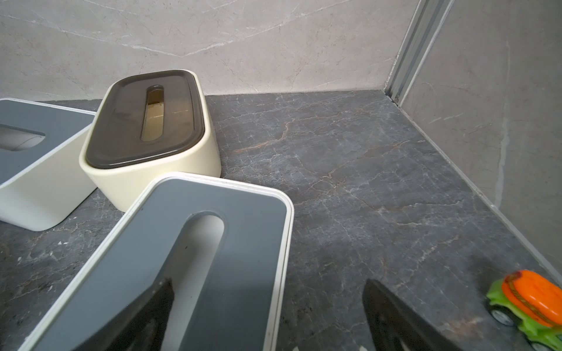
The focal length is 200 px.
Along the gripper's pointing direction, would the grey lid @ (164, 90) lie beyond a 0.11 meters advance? yep
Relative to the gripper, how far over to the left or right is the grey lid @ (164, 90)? Close to 0.141 meters left.
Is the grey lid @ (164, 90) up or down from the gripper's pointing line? Shift up.
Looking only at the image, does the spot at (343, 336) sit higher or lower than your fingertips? In the image, the spot at (343, 336) appears lower than the fingertips.
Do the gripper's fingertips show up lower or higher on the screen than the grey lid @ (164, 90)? The gripper's fingertips are lower in the camera image.
